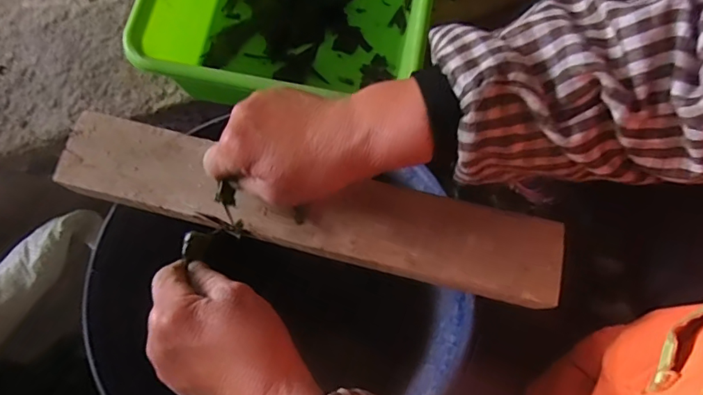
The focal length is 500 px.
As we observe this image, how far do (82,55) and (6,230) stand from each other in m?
0.330

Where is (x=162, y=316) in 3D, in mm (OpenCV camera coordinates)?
(-105, 66, 278)

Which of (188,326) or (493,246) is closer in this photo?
(188,326)

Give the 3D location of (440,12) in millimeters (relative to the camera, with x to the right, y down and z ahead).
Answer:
(116, -239, 649)

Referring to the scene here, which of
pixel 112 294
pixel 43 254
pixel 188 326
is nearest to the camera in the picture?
pixel 188 326

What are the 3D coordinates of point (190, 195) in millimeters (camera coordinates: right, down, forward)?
(-118, -2, 367)

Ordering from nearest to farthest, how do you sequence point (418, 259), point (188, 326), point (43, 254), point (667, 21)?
point (667, 21) < point (188, 326) < point (418, 259) < point (43, 254)

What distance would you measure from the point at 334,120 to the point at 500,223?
0.488 feet

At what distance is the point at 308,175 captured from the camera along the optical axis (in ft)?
0.961

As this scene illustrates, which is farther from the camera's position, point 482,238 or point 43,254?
point 43,254

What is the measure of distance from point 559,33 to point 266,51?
16.90 inches

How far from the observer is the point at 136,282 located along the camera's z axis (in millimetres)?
520

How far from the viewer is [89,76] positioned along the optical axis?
2.008 ft

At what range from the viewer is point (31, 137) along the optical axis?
0.593 meters

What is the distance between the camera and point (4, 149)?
1.947 feet

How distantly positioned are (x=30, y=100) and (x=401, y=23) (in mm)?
461

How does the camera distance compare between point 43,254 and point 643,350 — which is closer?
point 643,350

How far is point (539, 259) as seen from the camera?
0.352 metres

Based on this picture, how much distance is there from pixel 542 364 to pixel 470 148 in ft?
1.956

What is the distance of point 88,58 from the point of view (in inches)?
24.50

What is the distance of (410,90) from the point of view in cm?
28.6

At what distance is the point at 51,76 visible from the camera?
2.015 feet

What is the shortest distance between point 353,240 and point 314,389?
4.45 inches
